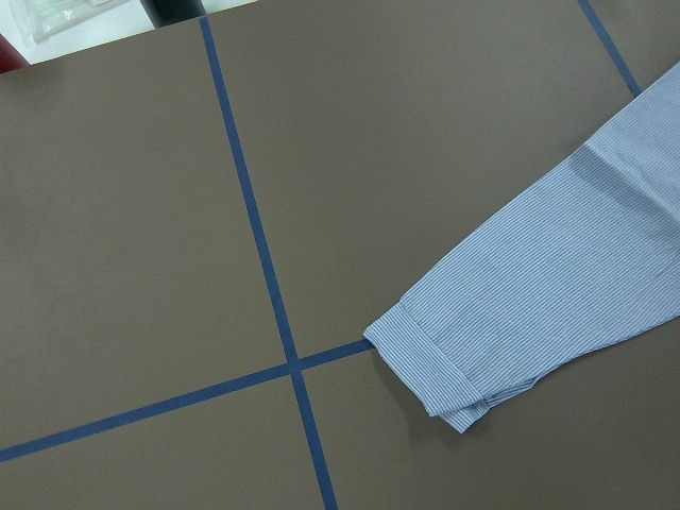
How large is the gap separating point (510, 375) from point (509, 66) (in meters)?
0.314

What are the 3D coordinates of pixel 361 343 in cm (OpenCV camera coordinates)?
(1.9, 7.5, 43.4)

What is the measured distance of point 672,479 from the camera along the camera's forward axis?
1.271ft

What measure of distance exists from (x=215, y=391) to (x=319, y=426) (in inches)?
3.74

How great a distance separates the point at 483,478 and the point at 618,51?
1.451 feet

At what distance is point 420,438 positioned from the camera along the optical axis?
408 mm

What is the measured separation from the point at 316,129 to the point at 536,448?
35.3 centimetres

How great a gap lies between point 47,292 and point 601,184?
0.531 metres

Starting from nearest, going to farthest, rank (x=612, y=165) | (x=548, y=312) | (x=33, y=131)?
1. (x=548, y=312)
2. (x=612, y=165)
3. (x=33, y=131)

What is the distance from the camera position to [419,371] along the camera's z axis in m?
0.412

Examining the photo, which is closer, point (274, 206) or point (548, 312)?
point (548, 312)

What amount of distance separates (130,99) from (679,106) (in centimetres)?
55.9

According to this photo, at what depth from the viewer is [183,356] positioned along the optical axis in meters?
0.438

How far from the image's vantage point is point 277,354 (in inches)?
17.09

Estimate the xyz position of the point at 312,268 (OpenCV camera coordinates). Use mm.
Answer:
(-26, 10, 456)

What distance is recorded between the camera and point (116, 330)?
1.470 feet

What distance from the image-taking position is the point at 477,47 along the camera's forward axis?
519mm

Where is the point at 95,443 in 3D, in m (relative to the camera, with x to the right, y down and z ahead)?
(-0.209, 0.158, 0.420)

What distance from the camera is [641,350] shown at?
1.374 ft

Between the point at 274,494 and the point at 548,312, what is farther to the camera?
the point at 548,312

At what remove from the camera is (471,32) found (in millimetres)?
525

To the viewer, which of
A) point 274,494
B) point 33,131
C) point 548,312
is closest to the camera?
point 274,494

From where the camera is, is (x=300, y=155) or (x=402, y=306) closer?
(x=402, y=306)
